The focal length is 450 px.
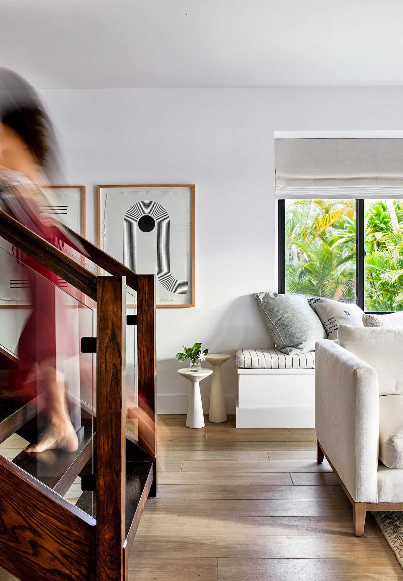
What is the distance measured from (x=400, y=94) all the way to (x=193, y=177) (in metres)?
1.81

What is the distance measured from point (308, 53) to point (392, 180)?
138 cm

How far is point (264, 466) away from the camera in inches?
103

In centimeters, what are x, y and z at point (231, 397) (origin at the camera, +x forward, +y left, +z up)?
(372, -25, -88)

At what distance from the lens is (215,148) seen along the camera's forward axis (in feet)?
12.1

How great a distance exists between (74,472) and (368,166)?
3454mm

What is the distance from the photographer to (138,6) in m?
2.54

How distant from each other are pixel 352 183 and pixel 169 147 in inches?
62.4

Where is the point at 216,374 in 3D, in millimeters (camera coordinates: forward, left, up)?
(3514, -116, -648)

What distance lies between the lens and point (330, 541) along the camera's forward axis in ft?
6.04

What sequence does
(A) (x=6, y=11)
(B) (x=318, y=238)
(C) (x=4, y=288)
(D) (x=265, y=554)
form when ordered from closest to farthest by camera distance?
(C) (x=4, y=288), (D) (x=265, y=554), (A) (x=6, y=11), (B) (x=318, y=238)

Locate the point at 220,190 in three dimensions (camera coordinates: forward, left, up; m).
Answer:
(3.71, -0.15, 0.81)

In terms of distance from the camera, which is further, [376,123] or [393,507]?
[376,123]

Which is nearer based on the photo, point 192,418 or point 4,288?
point 4,288

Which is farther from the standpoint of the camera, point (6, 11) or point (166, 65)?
point (166, 65)

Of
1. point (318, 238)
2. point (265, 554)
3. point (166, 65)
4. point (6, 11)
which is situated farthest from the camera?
point (318, 238)

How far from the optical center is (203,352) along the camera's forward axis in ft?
11.3

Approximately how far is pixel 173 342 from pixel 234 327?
52cm

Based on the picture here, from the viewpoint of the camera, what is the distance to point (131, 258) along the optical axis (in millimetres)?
3721

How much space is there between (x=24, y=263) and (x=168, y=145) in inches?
101

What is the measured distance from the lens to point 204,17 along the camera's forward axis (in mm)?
2658

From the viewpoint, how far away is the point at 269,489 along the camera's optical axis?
90.7 inches

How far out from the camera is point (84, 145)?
12.2 feet
